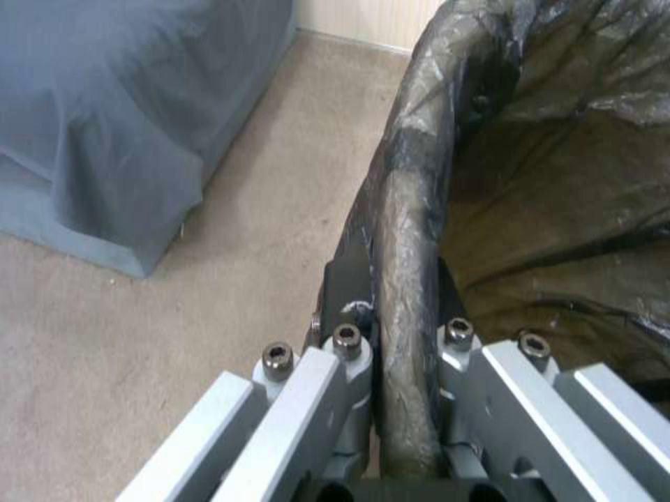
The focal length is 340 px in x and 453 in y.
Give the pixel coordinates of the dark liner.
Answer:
(557, 208)

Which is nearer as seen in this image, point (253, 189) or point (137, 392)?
point (137, 392)

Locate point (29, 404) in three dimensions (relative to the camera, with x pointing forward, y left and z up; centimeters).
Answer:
(48.2, 42.9, -15.4)

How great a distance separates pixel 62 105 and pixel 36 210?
0.26 meters

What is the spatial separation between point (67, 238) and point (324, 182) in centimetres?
46.2

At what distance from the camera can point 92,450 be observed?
45.6 cm

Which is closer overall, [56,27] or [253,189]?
[56,27]

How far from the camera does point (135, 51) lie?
0.42 metres

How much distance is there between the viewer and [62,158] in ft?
1.23

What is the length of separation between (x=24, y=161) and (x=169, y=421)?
12.03 inches

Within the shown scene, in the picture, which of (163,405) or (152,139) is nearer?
(152,139)

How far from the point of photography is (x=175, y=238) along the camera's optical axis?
2.105 ft

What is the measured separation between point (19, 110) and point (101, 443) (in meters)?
0.32

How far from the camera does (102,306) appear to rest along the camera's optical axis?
1.852 feet

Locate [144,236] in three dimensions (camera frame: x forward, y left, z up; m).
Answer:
(0.482, 0.268, 0.023)

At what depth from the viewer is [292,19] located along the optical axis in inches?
36.83

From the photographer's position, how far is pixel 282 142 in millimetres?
791

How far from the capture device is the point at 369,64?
0.98 m
